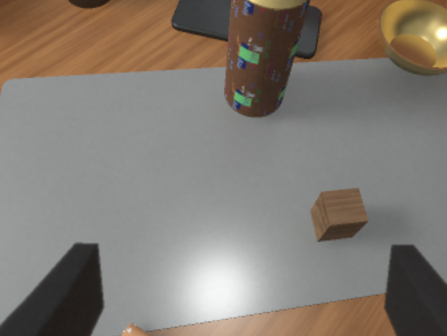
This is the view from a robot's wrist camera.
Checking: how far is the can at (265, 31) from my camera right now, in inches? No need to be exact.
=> Roughly 11 inches
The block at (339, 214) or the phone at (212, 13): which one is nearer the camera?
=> The block
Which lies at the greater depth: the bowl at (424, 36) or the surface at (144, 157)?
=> The bowl at (424, 36)
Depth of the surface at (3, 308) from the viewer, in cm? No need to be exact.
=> Roughly 30 centimetres
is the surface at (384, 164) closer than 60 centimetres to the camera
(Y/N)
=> Y
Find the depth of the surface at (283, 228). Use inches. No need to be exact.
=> Roughly 13 inches
